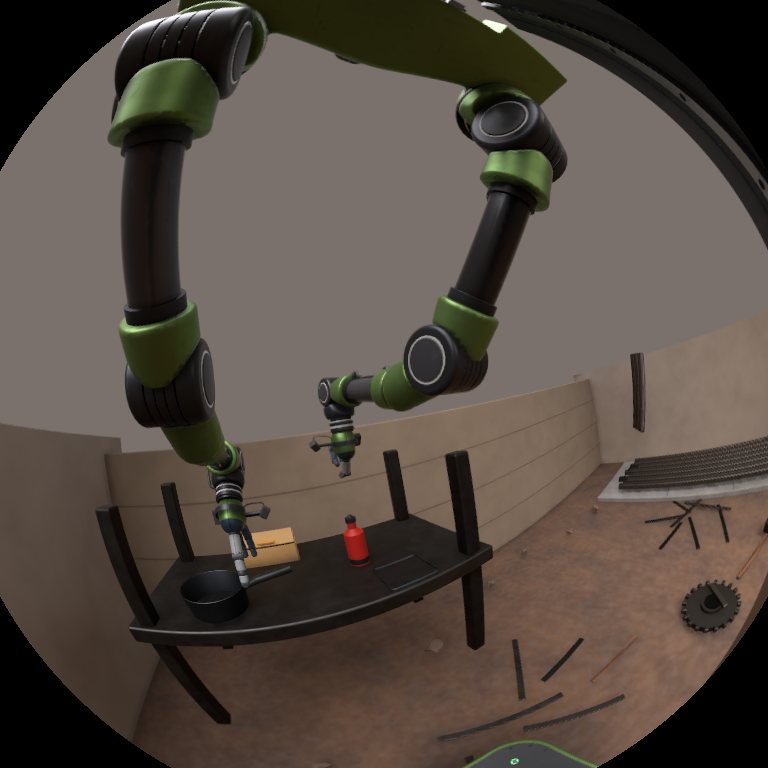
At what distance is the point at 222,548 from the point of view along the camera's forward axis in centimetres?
104.9

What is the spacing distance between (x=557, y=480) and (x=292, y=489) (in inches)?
99.19

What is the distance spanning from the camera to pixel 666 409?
6.178 ft

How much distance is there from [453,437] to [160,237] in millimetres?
1834

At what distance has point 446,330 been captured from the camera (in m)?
0.339

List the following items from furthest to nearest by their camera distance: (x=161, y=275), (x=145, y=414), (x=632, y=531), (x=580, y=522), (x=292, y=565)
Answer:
(x=580, y=522), (x=632, y=531), (x=292, y=565), (x=145, y=414), (x=161, y=275)

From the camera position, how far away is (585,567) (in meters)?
1.068

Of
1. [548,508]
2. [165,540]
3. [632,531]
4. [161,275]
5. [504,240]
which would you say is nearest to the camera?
[161,275]

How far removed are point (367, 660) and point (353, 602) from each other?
0.970 m

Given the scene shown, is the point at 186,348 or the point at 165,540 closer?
the point at 186,348

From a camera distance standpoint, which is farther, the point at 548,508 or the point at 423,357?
the point at 548,508

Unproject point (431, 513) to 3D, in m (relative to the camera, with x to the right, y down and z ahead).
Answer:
(0.314, 0.856, 1.587)

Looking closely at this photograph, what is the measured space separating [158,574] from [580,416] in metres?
4.200

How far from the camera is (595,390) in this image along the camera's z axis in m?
2.872

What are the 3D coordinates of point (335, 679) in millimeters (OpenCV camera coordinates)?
(-232, 1412, 672)

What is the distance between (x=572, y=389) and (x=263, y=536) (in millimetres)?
3346

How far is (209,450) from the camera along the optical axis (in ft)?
0.992

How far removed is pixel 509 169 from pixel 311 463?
1.449 meters

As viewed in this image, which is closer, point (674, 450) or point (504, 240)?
point (504, 240)

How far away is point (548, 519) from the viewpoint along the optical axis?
1.946m

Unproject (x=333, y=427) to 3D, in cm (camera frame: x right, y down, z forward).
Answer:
(-12.1, 10.4, 61.9)

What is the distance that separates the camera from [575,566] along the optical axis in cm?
113.1

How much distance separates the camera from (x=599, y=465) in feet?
8.962
